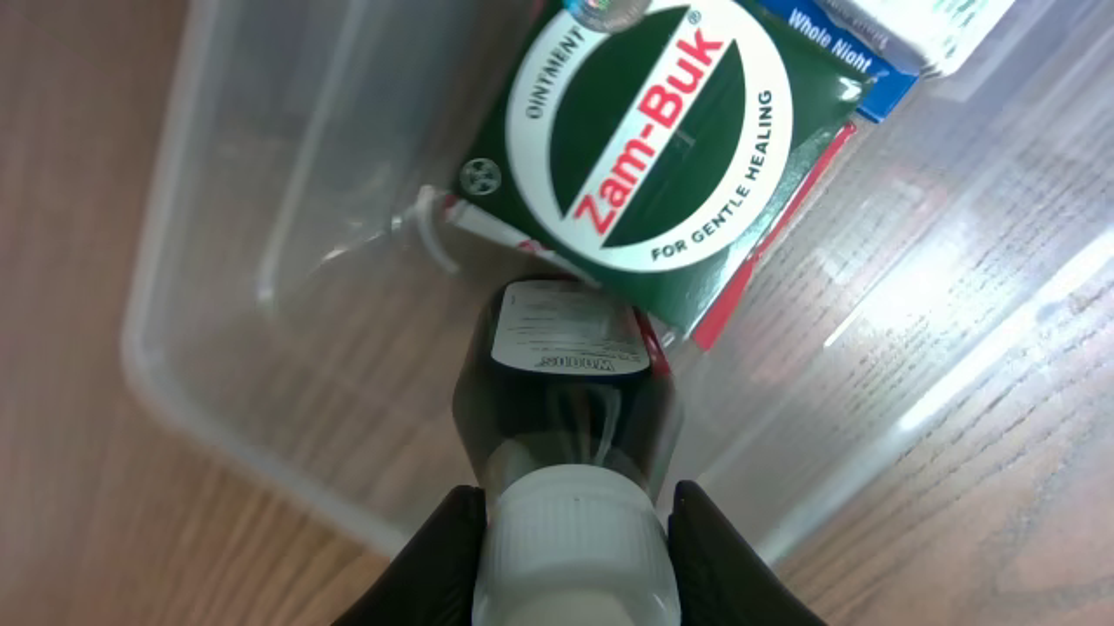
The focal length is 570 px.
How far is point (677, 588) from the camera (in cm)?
8.2
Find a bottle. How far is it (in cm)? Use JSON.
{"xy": [566, 416], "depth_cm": 11.6}
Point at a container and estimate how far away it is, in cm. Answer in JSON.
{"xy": [303, 315], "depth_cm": 22.1}
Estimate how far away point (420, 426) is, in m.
0.233
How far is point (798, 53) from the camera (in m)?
0.104
